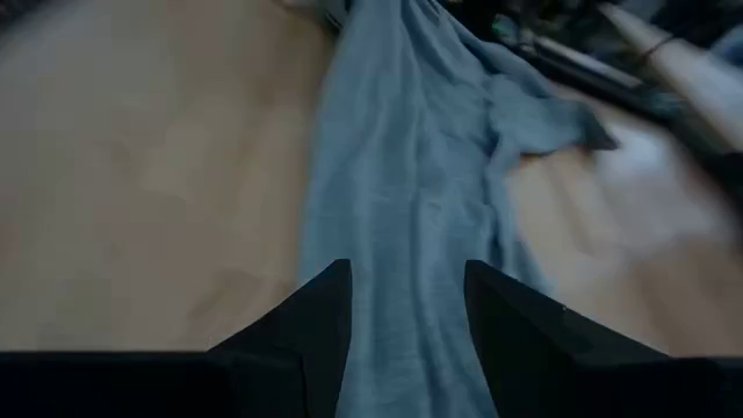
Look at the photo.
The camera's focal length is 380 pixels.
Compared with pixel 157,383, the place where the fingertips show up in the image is higher.
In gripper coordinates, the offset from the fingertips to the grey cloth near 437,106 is 44 millimeters right, 26 millimeters up and 239 millimeters forward.
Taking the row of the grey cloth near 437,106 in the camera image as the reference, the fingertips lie below it.
